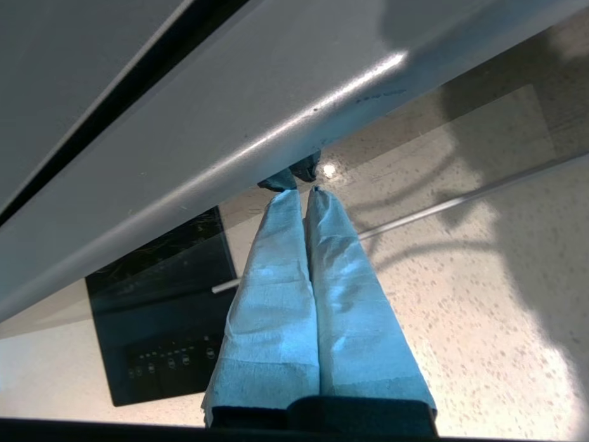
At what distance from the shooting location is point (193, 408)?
0.493 meters

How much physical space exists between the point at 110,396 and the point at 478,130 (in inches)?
23.53

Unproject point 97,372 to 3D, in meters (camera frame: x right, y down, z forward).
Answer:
(-0.308, 0.237, 0.609)

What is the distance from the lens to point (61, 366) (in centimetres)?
67.1

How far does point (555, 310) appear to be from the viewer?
0.989 ft

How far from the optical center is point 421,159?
1.149 feet

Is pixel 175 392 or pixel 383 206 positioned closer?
pixel 383 206

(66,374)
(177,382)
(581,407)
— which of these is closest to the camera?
(581,407)

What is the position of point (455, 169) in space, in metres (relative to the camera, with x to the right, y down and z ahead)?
(0.127, -0.041, 0.336)

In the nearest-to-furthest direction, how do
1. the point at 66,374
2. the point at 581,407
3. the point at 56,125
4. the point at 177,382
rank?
the point at 56,125 → the point at 581,407 → the point at 177,382 → the point at 66,374

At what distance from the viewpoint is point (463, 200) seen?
1.086 ft

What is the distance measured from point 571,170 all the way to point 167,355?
465 millimetres

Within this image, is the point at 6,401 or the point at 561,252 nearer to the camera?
the point at 561,252

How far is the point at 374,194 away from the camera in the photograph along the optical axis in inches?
14.61

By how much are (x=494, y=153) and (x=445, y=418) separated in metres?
0.216

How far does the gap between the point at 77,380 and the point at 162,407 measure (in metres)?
0.219

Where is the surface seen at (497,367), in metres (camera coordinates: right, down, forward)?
(0.153, 0.111, 0.320)

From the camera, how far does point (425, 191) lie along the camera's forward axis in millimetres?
347

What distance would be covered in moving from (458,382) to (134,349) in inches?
16.45

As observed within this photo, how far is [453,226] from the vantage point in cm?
33.5

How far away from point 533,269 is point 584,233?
0.039 metres

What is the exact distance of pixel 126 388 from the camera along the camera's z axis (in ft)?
1.857

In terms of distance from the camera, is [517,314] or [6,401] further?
[6,401]
